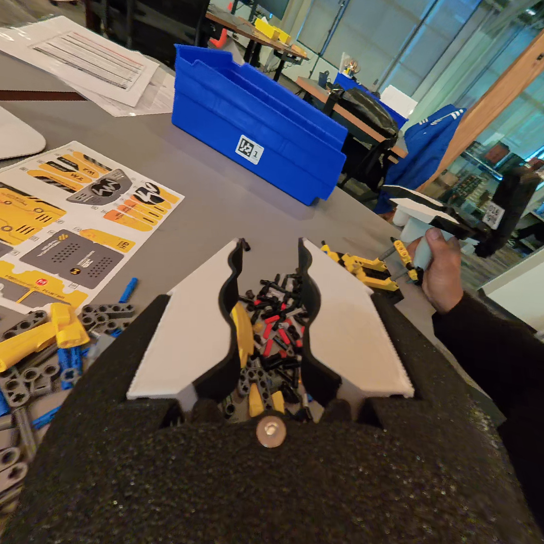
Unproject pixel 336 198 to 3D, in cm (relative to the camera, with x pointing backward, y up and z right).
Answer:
(-54.0, 15.8, 13.7)

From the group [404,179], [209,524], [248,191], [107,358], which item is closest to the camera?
[209,524]

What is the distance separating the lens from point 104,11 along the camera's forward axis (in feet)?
4.781

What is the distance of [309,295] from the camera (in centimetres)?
10.5

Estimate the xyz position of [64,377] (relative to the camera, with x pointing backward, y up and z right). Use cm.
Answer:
(-14.3, -5.7, -11.4)

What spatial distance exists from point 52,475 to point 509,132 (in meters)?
6.887

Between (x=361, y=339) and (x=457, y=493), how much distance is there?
3.7 centimetres

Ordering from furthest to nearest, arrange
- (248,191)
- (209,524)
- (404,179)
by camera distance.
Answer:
(404,179), (248,191), (209,524)

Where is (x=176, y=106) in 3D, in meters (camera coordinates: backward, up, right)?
(-0.394, 0.258, -0.147)

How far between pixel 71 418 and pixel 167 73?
708mm

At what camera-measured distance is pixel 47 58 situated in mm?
364

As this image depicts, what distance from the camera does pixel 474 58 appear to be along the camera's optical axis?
4.410 m

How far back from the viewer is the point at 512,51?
3.982m

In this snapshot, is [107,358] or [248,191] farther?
[248,191]

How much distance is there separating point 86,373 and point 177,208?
25.0 cm

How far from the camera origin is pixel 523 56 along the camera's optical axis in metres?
1.851

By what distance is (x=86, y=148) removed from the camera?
0.930ft

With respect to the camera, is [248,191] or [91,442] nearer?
[91,442]

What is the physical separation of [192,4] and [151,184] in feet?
6.712

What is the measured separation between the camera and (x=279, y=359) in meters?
0.218

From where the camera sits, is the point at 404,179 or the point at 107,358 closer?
the point at 107,358

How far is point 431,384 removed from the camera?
6.5 cm

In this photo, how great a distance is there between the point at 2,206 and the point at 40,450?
0.764ft
